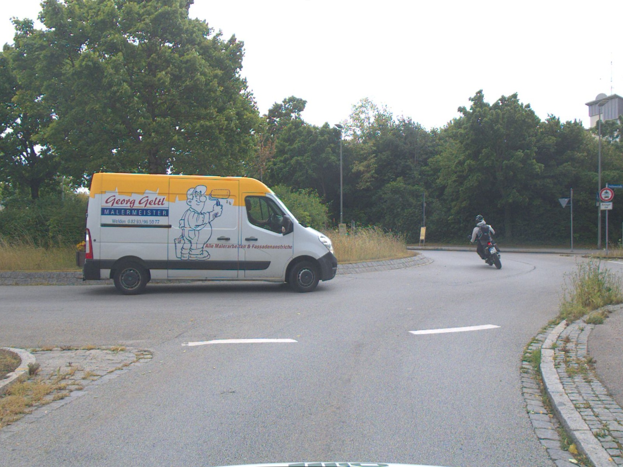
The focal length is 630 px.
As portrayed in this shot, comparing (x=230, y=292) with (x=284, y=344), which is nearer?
(x=284, y=344)

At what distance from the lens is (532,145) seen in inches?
1490

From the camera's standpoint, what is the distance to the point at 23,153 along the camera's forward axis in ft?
80.1

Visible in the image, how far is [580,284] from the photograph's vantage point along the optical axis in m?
10.9

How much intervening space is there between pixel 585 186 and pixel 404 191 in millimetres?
11745

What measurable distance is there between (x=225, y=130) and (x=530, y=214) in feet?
82.3

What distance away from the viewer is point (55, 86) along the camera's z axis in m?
17.5

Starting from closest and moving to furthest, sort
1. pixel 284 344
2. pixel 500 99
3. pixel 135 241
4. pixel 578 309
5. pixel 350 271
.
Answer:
pixel 284 344, pixel 578 309, pixel 135 241, pixel 350 271, pixel 500 99

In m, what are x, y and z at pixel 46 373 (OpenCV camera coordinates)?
(-2.75, 1.39, 6.51)

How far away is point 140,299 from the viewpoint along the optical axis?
12.5m

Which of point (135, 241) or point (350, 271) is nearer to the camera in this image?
point (135, 241)

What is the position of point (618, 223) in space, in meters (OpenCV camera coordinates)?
(20.12, -0.65, 41.41)

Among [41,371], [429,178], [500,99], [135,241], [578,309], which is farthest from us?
[429,178]

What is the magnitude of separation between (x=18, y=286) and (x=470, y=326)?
35.1 feet

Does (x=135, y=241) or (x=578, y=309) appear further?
(x=135, y=241)

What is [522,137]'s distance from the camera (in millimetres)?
40113

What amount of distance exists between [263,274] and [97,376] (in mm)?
7297

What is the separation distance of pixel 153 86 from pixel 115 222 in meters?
8.28

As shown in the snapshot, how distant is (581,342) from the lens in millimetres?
7693

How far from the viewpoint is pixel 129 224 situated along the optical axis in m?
13.0

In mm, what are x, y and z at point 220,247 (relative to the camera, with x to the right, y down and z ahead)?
(-1941, 287, 13320)

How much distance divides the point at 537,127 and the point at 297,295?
33.2 m

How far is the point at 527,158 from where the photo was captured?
3815cm
